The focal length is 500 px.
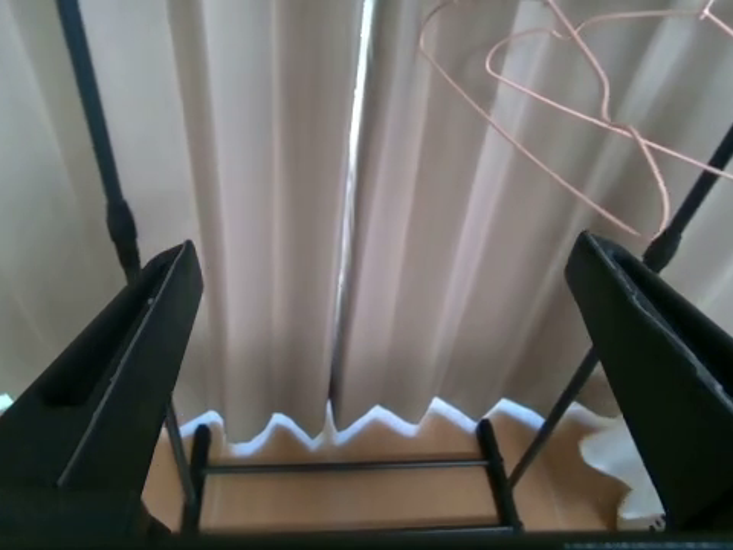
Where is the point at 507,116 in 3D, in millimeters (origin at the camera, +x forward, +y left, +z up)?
(779, -216, 245)

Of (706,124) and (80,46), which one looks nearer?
(80,46)

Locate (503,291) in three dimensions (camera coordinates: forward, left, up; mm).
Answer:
(1063, -285, -32)

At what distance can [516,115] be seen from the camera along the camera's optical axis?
0.785m

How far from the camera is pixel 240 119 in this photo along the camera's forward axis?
74.0cm

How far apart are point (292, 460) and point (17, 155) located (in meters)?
0.895

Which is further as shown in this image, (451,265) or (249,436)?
(249,436)

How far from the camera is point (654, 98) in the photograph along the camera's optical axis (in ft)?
2.659

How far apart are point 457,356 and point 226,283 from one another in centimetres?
60.6

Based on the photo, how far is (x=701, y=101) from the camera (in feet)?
2.628

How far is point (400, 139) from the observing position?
0.788 m

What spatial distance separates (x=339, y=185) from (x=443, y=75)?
0.743ft

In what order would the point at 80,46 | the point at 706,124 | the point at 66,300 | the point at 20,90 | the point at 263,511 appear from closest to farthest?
the point at 80,46
the point at 20,90
the point at 706,124
the point at 66,300
the point at 263,511

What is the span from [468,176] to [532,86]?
0.531 ft

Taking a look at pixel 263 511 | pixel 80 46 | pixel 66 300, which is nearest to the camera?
pixel 80 46

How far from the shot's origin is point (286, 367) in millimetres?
1165

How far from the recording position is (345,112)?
0.731 m

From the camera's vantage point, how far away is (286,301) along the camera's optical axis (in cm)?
102.7

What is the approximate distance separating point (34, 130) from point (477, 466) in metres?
1.193

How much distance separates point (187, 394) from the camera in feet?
3.945

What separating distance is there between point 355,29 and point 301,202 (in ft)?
0.975

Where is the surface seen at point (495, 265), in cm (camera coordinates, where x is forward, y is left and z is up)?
(102.7, -26.0, 2.1)

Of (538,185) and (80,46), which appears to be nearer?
(80,46)
